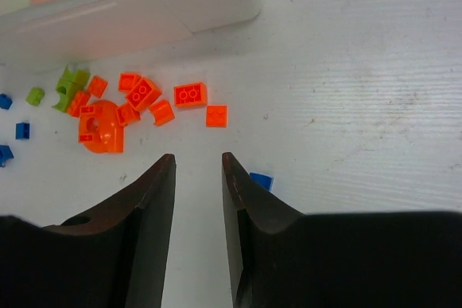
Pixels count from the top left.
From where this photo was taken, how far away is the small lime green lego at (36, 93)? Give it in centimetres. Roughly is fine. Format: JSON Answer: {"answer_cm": 30}
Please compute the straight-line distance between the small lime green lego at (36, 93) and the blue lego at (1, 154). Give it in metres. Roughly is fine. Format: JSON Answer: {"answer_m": 0.07}
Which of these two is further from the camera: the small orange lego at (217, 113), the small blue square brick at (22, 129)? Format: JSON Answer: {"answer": "small blue square brick"}
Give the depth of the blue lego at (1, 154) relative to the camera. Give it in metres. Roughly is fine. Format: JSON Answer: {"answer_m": 0.30}
